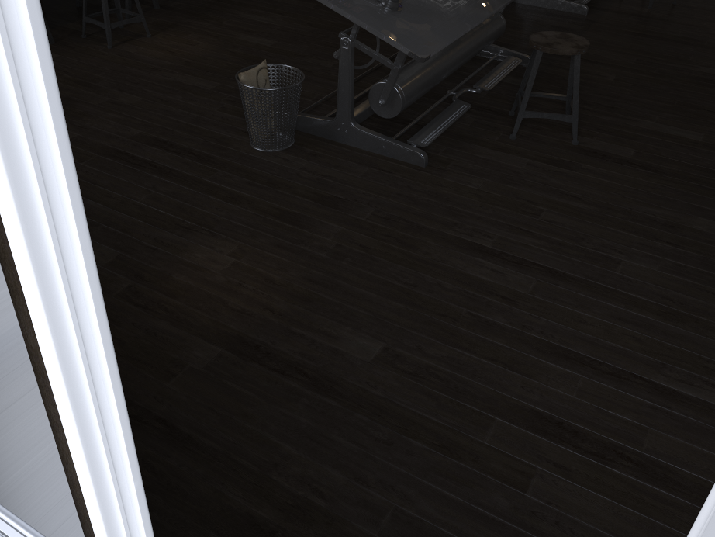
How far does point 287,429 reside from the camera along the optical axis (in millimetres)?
2127

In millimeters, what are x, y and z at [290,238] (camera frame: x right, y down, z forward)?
(-289, -129, 2944)

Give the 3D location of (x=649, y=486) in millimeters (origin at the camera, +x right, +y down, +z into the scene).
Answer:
(834, 622, 2021)

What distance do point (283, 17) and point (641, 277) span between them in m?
3.77

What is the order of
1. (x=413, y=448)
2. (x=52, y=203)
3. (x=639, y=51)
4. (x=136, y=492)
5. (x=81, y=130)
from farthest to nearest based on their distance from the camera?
(x=639, y=51) > (x=81, y=130) > (x=413, y=448) > (x=136, y=492) > (x=52, y=203)

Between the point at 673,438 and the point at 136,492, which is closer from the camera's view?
the point at 136,492

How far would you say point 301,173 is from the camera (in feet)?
11.2

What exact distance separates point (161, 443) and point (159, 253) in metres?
0.98

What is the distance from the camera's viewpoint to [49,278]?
29 cm

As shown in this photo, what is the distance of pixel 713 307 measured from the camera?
8.80ft

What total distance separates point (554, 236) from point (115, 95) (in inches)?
107

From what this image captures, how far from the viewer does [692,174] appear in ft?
11.6

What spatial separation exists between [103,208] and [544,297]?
1954 mm

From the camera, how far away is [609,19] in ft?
18.7

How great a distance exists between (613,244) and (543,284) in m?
0.47

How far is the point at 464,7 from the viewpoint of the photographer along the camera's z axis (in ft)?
11.6

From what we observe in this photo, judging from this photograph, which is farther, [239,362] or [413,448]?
[239,362]

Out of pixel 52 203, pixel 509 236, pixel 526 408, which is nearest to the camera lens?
pixel 52 203

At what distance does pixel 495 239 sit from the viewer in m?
3.00

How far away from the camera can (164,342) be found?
2408 millimetres

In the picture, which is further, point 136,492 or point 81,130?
point 81,130

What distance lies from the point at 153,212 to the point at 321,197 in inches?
30.3

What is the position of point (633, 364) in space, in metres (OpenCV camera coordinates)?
(0.96, 0.33, 2.42)
